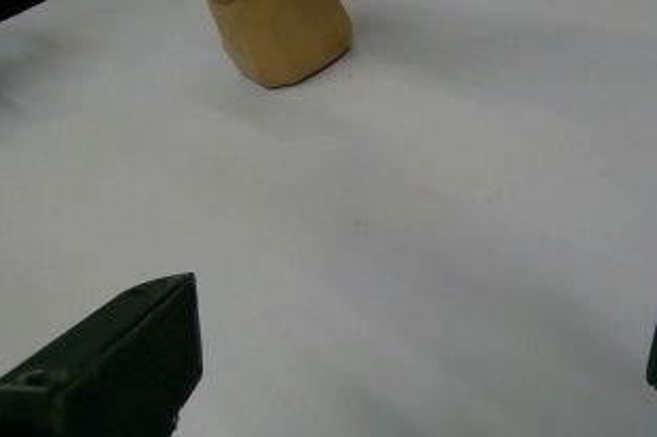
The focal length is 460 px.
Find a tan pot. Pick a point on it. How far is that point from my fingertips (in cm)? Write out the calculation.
Where the fingertips would meet: at (413, 279), depth ≈ 11.2 cm
Tan pot: at (286, 36), depth ≈ 27.3 cm
Ahead = object depth − fingertip depth = 27.3 − 11.2 = 16.1 cm
Right of the fingertips ≈ -6.3 cm
Down from the fingertips ≈ -13.6 cm
Straight-line distance = √(ahead² + right² + down²) = √(16.1² + (-6.3)² + (-13.6)²) = 22.0 cm
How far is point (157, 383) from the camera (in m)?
0.075
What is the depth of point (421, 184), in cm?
21.6
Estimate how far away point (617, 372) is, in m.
0.145
